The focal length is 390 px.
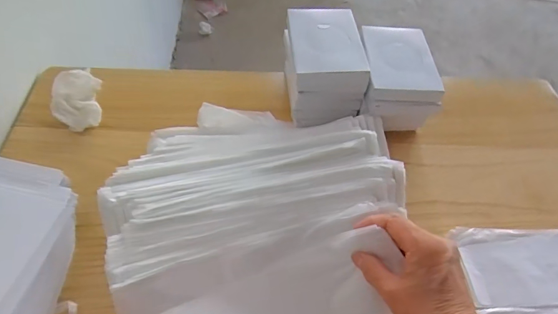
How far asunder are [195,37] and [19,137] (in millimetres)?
982

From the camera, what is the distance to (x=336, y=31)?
0.471 meters

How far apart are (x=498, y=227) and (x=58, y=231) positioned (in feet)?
1.514

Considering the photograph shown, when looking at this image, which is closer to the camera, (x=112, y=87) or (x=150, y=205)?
(x=150, y=205)

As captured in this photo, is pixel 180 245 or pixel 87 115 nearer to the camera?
pixel 180 245

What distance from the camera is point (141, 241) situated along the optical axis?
0.352 m

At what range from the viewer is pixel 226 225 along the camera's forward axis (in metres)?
0.367

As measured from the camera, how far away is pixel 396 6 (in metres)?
1.592

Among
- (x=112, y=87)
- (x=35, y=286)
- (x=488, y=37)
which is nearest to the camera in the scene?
(x=35, y=286)

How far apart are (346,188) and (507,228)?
0.208 metres

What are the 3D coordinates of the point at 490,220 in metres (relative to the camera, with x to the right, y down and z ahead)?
(0.251, 0.075, 0.454)

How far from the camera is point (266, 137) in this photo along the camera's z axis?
453 mm

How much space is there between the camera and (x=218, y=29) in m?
1.448

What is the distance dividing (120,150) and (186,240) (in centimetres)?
19.5

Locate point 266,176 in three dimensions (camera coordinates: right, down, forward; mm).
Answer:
(-12, 19, 390)

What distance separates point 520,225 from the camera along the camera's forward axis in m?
0.447

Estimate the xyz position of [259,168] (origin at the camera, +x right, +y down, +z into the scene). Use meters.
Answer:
(-0.020, 0.012, 0.396)

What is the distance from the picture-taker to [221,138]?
44.7cm

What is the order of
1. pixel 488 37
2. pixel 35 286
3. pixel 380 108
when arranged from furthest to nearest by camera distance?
pixel 488 37 > pixel 380 108 > pixel 35 286

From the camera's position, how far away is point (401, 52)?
0.483 meters

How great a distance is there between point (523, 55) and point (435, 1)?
45.9 centimetres

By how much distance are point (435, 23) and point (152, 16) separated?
107.0 cm

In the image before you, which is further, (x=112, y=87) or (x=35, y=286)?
(x=112, y=87)
